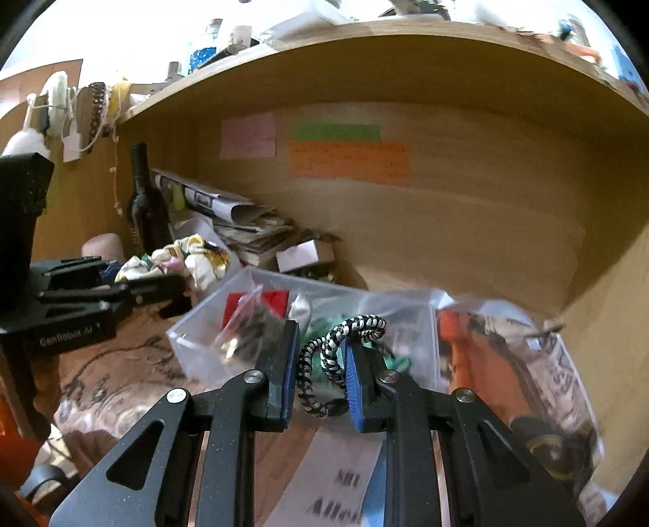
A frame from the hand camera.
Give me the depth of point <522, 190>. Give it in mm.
258mm
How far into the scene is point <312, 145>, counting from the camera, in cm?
38.4cm
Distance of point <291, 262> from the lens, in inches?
15.6in
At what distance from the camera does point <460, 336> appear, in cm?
33.7cm
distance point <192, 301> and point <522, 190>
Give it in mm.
419mm
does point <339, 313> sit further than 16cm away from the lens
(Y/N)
Y
